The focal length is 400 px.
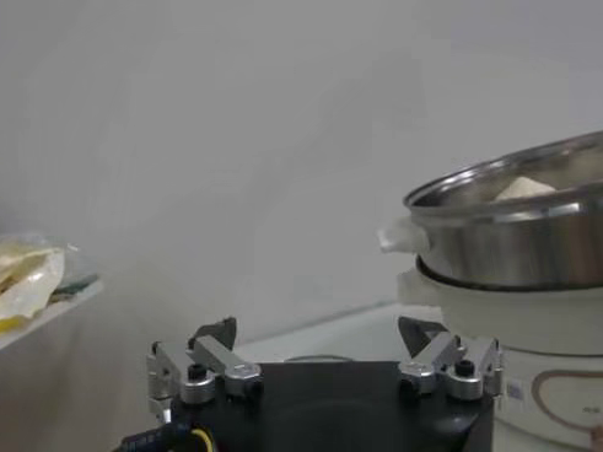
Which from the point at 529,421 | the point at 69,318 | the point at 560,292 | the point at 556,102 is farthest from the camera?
the point at 69,318

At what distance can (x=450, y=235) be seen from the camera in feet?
1.142

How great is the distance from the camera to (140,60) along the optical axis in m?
0.684

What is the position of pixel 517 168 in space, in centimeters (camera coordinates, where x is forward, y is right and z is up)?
(51.3, 27.4, 7.2)

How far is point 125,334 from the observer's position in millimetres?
780

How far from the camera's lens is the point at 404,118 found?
2.260 ft

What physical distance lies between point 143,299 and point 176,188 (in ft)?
0.738

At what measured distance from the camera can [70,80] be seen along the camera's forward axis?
0.690 meters

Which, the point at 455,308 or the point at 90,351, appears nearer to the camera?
the point at 455,308

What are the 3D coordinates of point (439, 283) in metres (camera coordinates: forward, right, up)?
(0.378, 0.128, -0.053)

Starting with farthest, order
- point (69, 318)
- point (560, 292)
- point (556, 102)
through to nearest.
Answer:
1. point (69, 318)
2. point (556, 102)
3. point (560, 292)

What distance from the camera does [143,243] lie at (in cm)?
74.3

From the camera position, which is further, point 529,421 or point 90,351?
point 90,351

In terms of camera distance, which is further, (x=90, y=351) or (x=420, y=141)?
(x=90, y=351)

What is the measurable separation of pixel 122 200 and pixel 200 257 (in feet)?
0.572

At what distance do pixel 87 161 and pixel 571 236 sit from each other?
2.385ft

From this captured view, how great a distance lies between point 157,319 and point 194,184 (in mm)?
274

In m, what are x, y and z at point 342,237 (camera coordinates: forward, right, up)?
(0.734, 0.073, -0.021)

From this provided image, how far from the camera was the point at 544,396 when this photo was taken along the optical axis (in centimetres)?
32.8

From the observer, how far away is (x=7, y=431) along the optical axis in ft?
2.681

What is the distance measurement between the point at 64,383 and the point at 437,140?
0.859 m

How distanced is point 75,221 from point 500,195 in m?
0.701

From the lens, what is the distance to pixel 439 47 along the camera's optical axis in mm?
666
